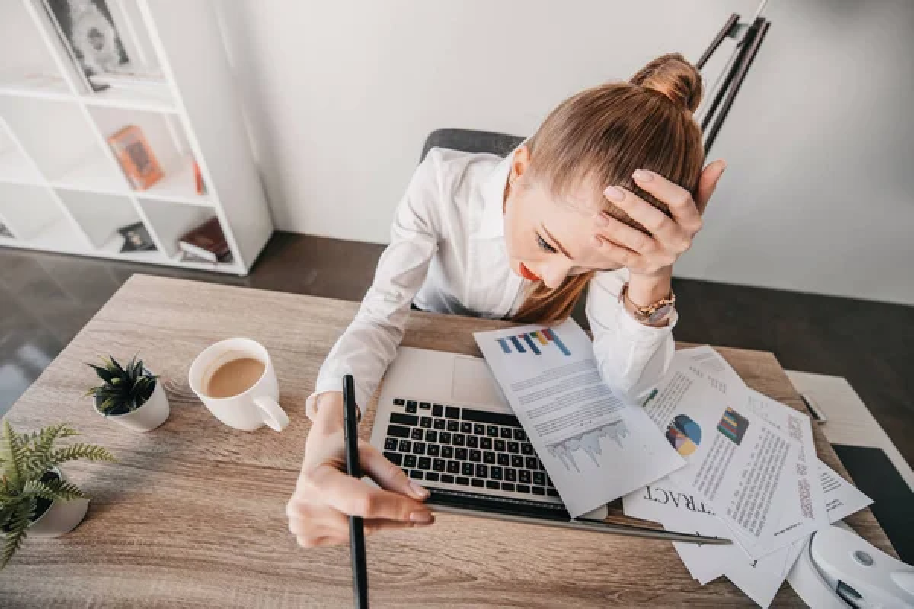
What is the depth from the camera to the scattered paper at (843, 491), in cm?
63.5
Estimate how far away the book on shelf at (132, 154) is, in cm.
168.6
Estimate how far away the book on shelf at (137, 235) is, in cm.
201.0
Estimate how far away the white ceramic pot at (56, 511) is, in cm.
51.9
